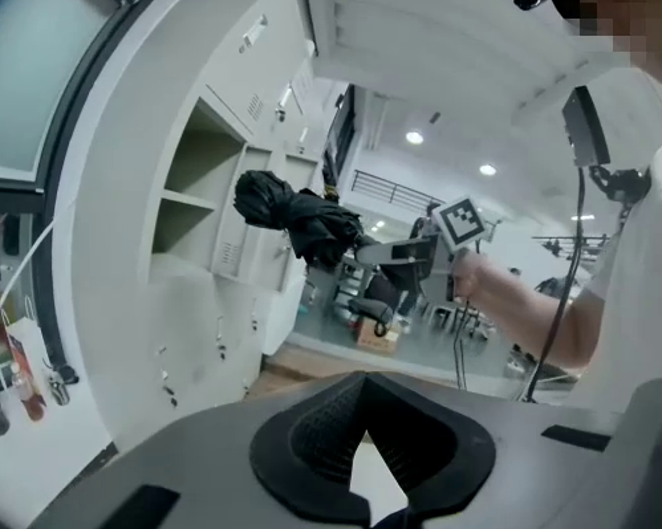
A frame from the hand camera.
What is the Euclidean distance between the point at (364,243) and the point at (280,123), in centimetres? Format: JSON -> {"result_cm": 68.1}
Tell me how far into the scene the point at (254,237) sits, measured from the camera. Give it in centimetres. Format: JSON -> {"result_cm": 58.9}
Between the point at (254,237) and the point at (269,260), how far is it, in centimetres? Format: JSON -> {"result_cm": 8.2}
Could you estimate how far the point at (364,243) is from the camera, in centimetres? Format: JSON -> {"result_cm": 30.0}
